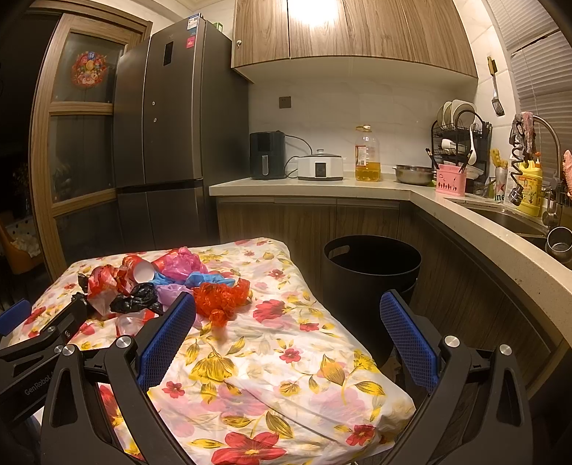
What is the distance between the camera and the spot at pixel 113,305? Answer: 12.0 in.
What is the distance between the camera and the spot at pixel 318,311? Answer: 15.9 in.
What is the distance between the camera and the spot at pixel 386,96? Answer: 48.9 in.
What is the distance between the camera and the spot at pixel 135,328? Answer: 9.4 in.
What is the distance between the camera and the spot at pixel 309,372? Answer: 10.7 in.
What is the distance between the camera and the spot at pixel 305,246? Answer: 43.6 in.
